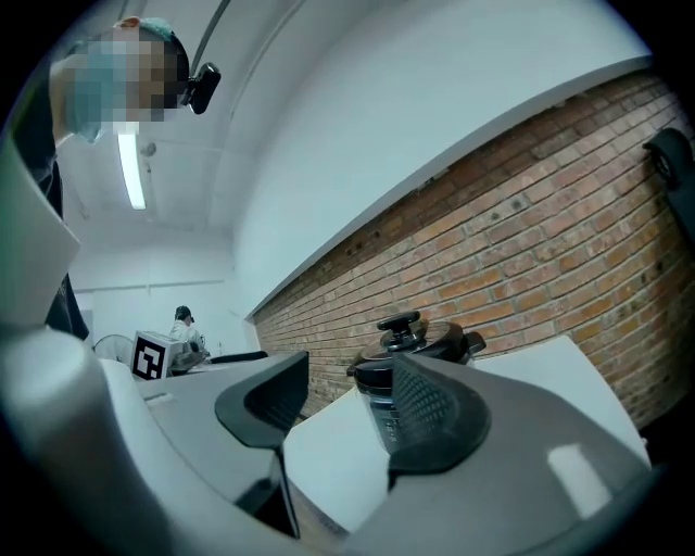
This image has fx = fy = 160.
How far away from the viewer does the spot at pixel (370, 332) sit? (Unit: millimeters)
801 millimeters
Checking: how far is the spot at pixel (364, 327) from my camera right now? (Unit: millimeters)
826 millimeters
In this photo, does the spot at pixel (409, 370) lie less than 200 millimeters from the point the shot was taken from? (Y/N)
Y
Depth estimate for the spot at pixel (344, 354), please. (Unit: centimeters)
94.0 centimeters
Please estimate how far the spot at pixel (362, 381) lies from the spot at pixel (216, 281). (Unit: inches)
119.0 inches
